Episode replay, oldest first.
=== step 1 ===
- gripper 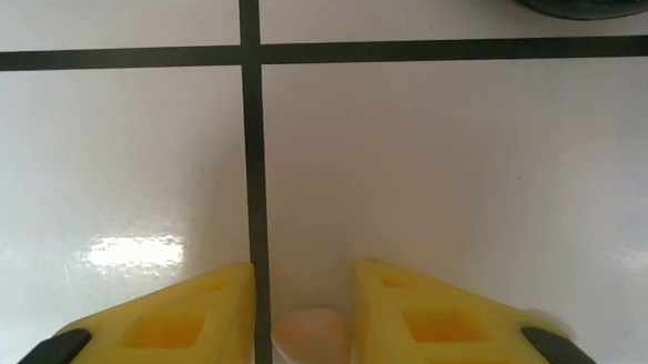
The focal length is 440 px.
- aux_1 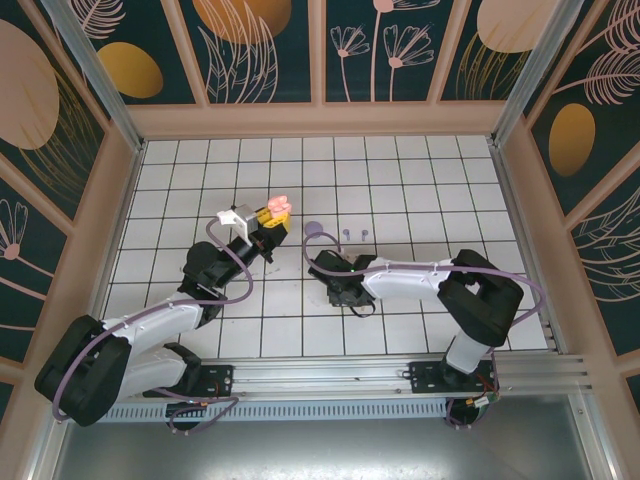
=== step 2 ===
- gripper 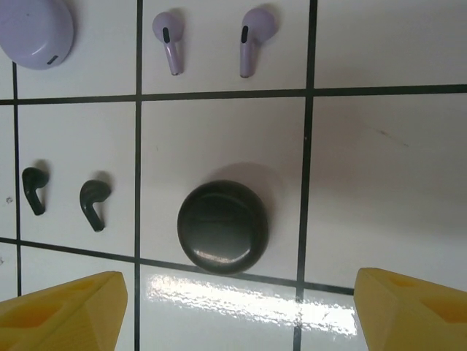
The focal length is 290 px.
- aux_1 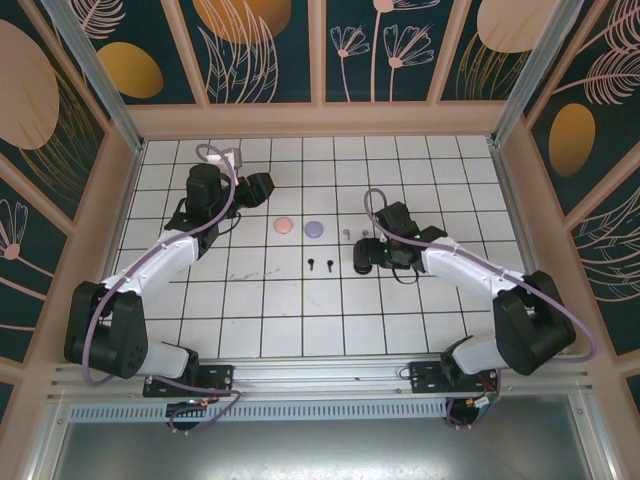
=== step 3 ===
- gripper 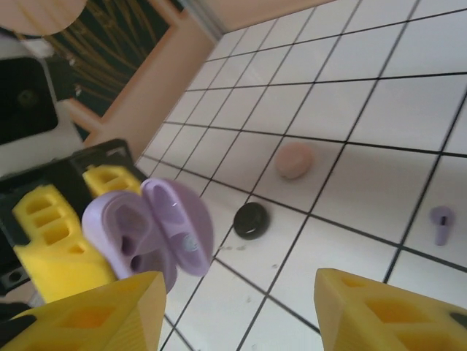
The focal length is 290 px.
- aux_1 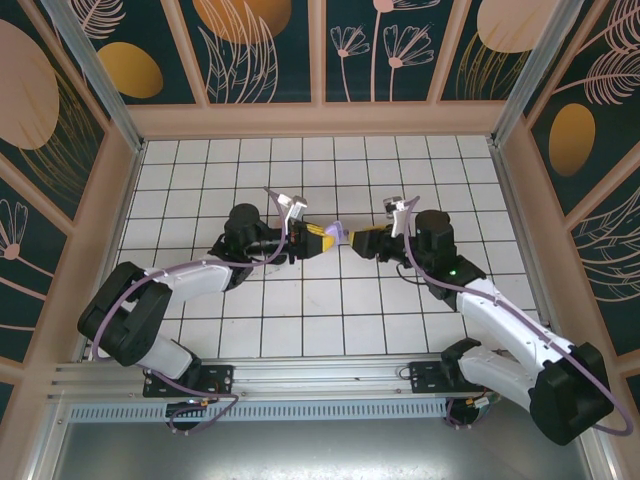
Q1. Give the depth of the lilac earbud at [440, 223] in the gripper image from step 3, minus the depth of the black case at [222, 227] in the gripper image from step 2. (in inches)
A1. 3.6 in

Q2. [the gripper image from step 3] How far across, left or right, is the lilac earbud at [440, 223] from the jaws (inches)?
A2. right by 6.6 in

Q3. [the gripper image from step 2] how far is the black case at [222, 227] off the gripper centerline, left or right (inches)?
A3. left by 0.3 in

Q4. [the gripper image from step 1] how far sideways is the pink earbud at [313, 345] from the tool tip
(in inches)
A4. right by 0.1 in

